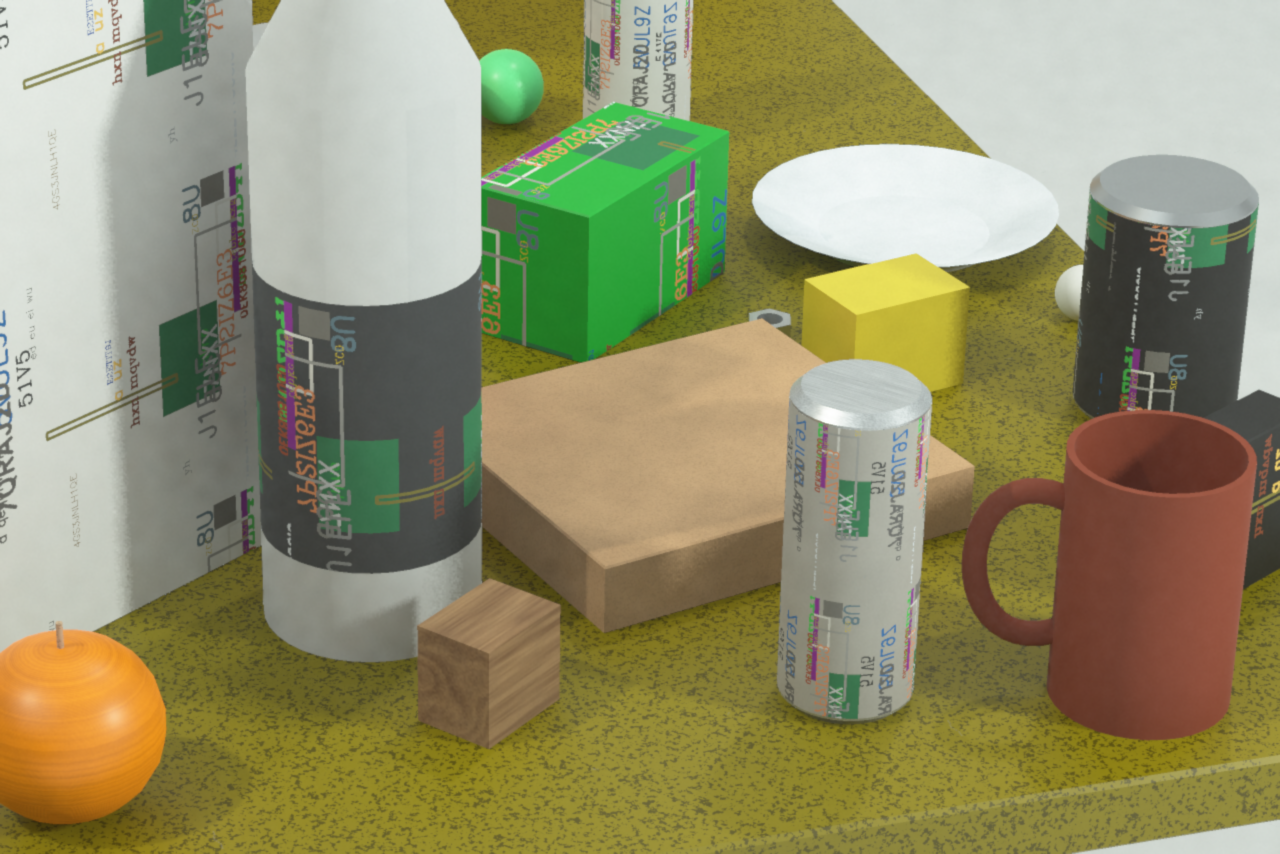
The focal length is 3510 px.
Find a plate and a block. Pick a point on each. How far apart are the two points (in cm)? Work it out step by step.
Plate: pixel (905, 205), depth: about 178.5 cm
Block: pixel (488, 663), depth: about 131.2 cm
Offset across the image: about 27.7 cm
Depth offset = 178.5 - 131.2 = 47.3 cm
Total distance = sqrt(offset across the image^2 + depth offset^2) = sqrt(27.7^2 + 47.3^2) = 54.8 cm
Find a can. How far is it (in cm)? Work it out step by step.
Location: (853, 540)
Opposite edges: (843, 723), (862, 360)
Apparent size = sqrt((862 - 843)^2 + (723 - 360)^2) = 363 px
Actual size: about 14.0 cm
Depth = focal length * actual size / apparent size = 3510 * 14.0 / 363 = 135.4 cm
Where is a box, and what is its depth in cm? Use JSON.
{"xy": [661, 473], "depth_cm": 146.4}
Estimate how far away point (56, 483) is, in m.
1.357
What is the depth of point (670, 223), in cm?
165.6
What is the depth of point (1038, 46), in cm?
441.5
